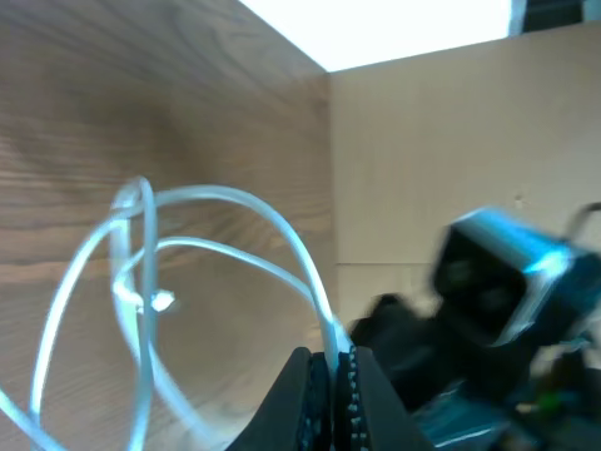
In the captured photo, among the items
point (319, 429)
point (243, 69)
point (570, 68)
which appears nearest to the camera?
point (319, 429)

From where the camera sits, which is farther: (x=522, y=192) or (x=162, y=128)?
(x=522, y=192)

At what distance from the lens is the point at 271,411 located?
65 mm

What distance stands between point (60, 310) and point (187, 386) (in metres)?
0.18

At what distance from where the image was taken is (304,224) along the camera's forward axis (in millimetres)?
740

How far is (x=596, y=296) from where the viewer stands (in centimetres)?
18.9

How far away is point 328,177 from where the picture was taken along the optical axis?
2.780ft

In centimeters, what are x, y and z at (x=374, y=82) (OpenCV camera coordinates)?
(15.4, -29.4, 82.3)

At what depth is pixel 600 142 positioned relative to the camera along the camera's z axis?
64.3 cm

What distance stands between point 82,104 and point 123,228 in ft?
0.37

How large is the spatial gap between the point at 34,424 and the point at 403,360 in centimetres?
29.5

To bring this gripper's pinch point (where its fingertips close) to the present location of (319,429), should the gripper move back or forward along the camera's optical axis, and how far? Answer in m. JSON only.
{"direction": "back", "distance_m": 0.021}

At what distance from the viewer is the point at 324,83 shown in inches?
33.45

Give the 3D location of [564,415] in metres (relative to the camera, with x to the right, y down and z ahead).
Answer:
(0.133, 0.096, 0.193)

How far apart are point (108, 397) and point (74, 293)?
3.94 inches

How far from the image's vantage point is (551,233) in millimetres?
684

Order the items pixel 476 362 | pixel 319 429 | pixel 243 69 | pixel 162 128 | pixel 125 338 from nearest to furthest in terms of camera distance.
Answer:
pixel 319 429, pixel 476 362, pixel 125 338, pixel 162 128, pixel 243 69

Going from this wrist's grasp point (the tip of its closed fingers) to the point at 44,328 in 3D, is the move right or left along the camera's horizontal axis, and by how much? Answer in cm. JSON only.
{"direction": "left", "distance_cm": 20.0}

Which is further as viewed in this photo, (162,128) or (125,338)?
(162,128)

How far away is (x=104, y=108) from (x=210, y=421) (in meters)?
0.36

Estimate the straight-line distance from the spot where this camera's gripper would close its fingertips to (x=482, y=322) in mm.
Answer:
96

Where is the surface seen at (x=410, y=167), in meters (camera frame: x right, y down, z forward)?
(0.219, -0.116, 0.796)

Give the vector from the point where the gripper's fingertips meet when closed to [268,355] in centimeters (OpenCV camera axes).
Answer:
(-5.3, 16.0, 52.0)

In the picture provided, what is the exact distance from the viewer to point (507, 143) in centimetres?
71.1

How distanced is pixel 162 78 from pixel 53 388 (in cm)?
30.6

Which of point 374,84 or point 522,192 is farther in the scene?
point 374,84

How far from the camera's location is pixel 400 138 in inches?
31.61
